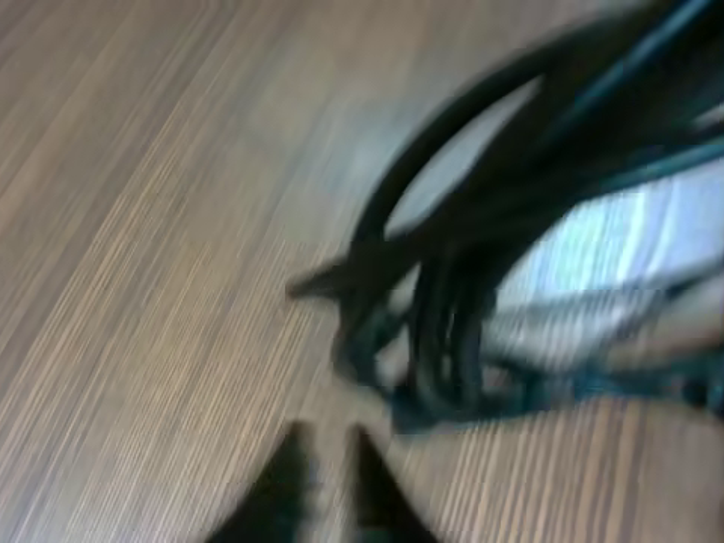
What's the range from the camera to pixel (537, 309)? approx. 37.9 cm
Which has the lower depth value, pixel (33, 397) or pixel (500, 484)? pixel (33, 397)
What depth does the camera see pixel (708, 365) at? approx. 40.4 cm
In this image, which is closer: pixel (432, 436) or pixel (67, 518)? pixel (67, 518)
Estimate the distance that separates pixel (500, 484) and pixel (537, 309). approx. 13.0 cm
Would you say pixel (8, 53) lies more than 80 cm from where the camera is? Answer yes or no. no
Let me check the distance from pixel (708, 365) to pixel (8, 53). approx. 58.2 cm
